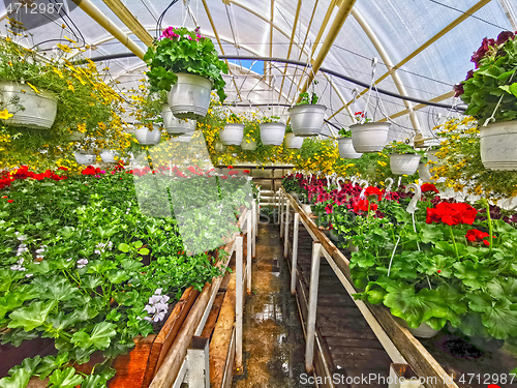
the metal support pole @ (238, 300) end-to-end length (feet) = 2.7
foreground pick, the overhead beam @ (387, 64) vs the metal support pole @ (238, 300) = metal support pole
